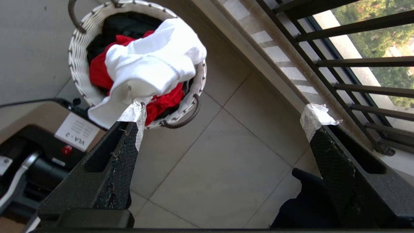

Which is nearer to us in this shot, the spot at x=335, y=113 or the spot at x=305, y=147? the spot at x=335, y=113
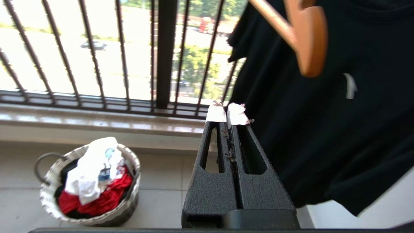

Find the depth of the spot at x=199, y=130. approximately 4.3 feet
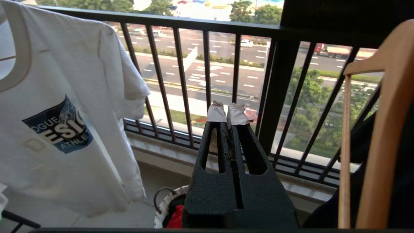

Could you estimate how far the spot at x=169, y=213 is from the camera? approximately 3.7 feet
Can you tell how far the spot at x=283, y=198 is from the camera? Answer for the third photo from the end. approximately 4.6 feet
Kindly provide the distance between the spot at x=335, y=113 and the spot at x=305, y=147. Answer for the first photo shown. approximately 1.4 feet
